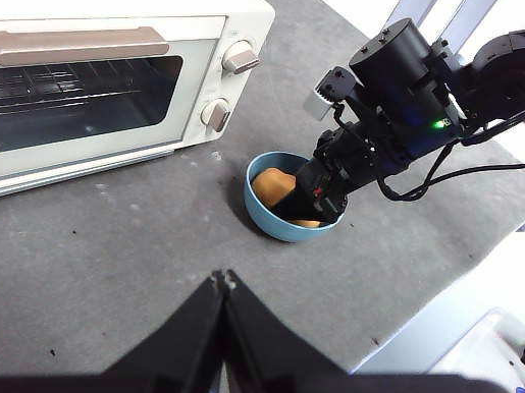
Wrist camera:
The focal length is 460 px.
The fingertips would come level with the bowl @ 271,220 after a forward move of 35.4 centimetres.
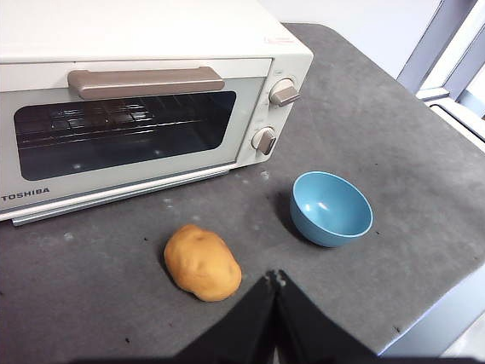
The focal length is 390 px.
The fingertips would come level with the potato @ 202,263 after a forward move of 24.5 centimetres.
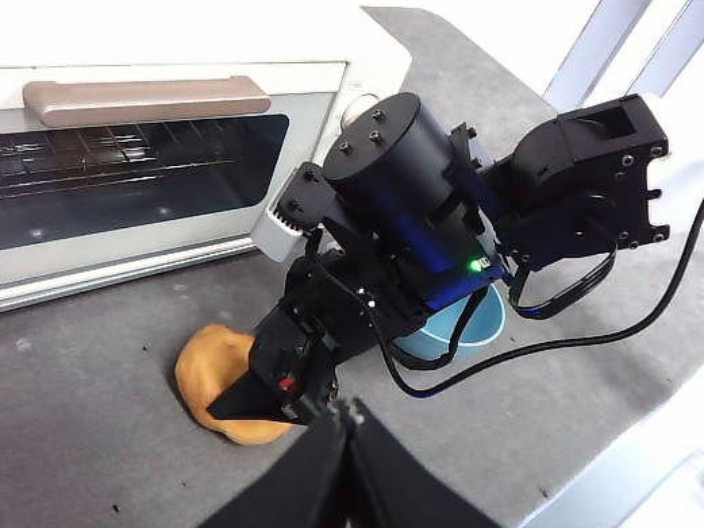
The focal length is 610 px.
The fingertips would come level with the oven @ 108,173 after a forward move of 28.9 centimetres.
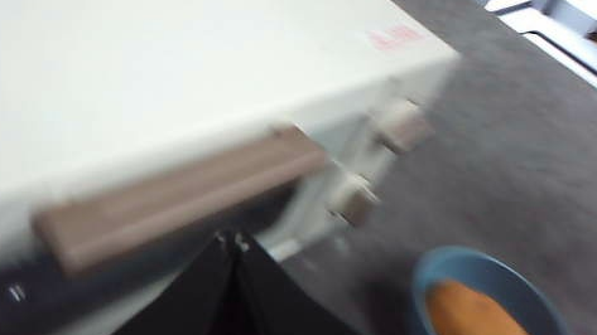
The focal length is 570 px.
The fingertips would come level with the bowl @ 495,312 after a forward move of 24.0 centimetres.
